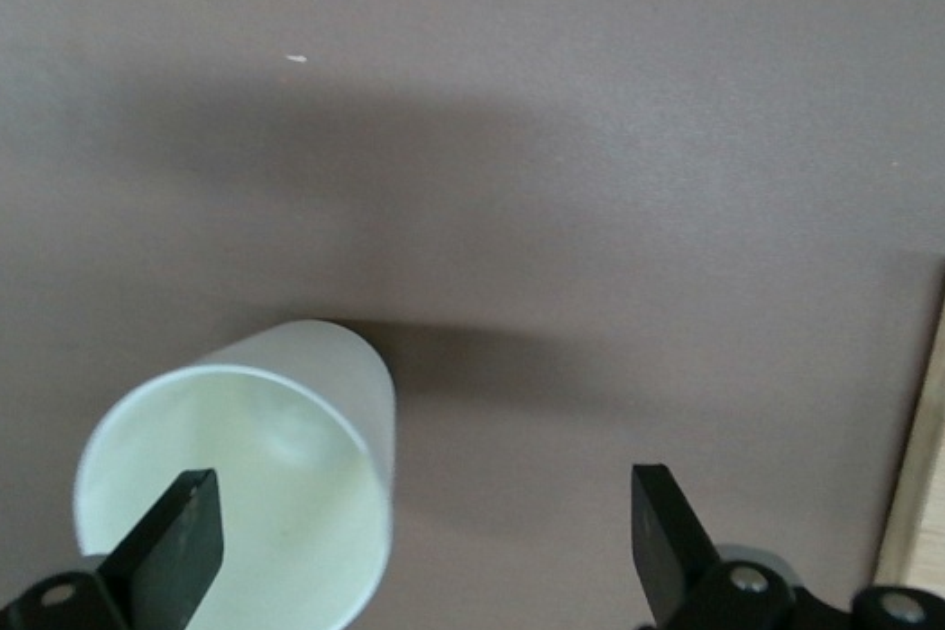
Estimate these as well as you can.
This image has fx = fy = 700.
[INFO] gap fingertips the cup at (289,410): 3.7 inches
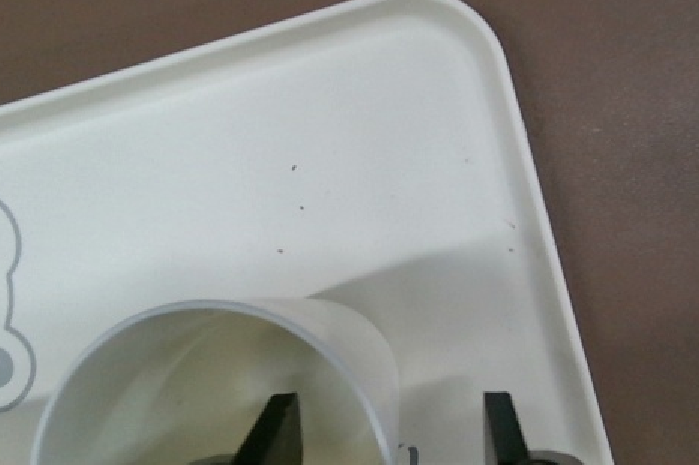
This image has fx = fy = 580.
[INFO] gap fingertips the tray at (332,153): 3.6 inches
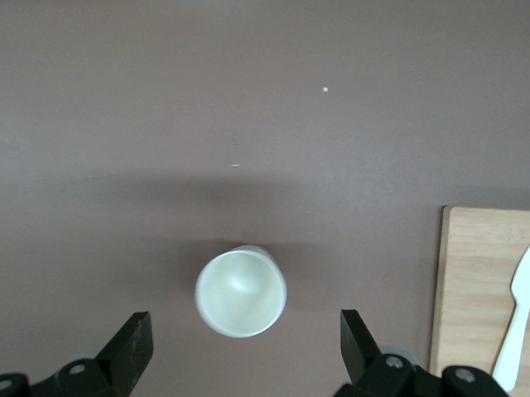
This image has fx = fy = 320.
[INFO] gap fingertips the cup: 7.6 inches
